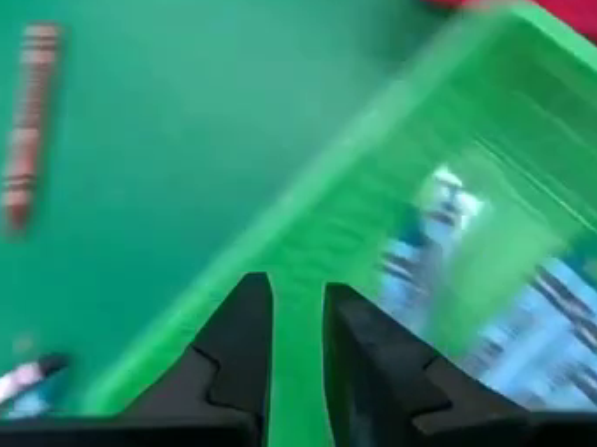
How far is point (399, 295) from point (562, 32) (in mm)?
87

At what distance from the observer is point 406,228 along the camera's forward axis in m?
0.19

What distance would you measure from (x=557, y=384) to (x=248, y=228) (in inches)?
4.18

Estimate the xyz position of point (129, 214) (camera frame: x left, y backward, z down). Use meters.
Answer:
(0.066, -0.216, -0.003)

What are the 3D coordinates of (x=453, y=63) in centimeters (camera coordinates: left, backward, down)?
(-3.9, -15.1, -4.1)

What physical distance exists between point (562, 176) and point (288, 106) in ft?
0.30

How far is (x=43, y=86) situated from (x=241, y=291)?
181 mm

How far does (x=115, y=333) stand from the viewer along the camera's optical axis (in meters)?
0.21

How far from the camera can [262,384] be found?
6.7cm

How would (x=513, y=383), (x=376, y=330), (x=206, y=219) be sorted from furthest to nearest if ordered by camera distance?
(x=206, y=219)
(x=513, y=383)
(x=376, y=330)

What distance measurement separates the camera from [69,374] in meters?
0.21

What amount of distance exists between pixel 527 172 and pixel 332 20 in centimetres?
8.8

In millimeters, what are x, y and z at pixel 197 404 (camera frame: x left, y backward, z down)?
(11, -62, 20)

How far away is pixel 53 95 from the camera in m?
0.23

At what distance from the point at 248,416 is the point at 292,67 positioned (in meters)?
0.17

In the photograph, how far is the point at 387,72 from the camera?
0.675 ft

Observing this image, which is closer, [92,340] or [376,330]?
[376,330]

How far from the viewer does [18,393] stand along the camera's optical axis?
0.21m

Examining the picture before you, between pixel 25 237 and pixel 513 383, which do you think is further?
pixel 25 237

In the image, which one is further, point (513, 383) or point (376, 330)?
point (513, 383)

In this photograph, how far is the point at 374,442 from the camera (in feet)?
0.25

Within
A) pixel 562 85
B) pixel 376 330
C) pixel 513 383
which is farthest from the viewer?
pixel 513 383

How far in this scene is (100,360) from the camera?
0.679 ft
